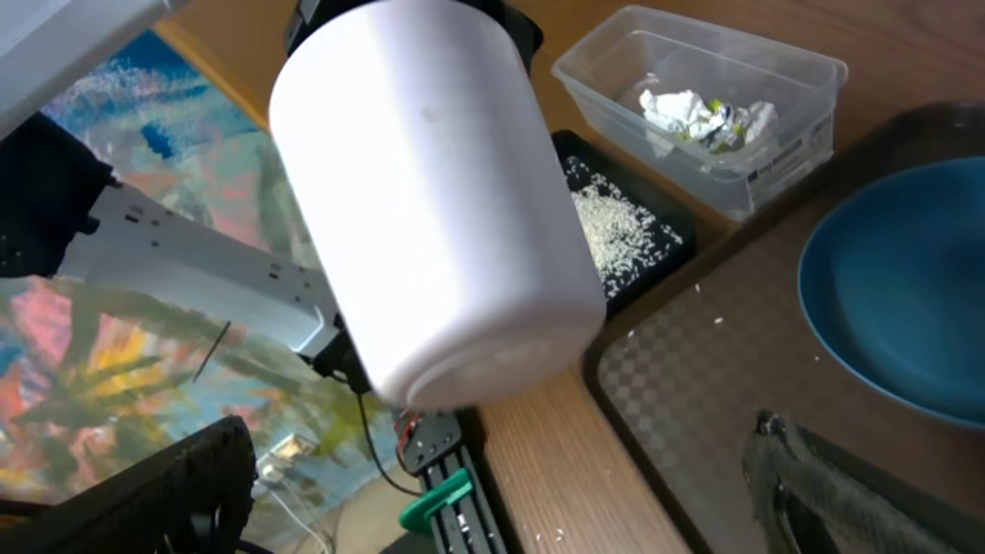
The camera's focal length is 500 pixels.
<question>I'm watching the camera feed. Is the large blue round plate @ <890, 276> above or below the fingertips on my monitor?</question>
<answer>Above.</answer>
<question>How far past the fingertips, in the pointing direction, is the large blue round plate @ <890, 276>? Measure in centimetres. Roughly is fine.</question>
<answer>About 28 centimetres.</answer>
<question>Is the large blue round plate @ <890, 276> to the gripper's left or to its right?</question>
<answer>Right.</answer>
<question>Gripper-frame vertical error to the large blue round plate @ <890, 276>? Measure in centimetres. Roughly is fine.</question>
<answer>9 centimetres down.</answer>
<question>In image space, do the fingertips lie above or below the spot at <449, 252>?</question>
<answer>Below.</answer>
